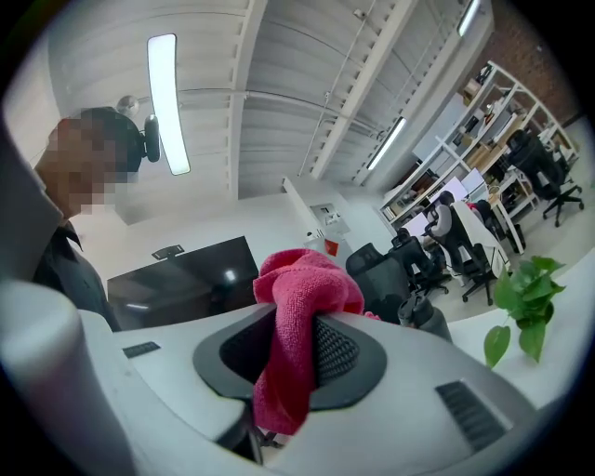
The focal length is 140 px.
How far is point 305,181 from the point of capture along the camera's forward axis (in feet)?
7.774

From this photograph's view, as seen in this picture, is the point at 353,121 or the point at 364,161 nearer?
the point at 353,121

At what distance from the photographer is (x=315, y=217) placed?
2.014 meters

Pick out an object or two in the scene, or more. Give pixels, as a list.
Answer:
- cloth (298, 297)

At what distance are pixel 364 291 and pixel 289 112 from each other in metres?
2.127

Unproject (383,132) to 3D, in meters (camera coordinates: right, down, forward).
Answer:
(1.463, -1.695, 1.756)

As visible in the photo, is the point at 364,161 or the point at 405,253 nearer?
the point at 405,253

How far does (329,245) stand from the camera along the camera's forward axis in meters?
1.369

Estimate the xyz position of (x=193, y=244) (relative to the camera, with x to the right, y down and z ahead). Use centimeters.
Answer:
(-127.2, 10.4, 156.2)

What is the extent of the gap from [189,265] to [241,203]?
139.4cm

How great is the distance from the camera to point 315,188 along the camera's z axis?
7.730 feet

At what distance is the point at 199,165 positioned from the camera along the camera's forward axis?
1.503 meters

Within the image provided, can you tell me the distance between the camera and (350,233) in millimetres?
2069

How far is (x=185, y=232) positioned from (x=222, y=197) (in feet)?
2.531

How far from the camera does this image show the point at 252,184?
2.160 metres

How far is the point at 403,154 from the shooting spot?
2.528 metres

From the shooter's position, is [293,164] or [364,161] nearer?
[293,164]

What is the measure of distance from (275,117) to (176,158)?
1231 millimetres
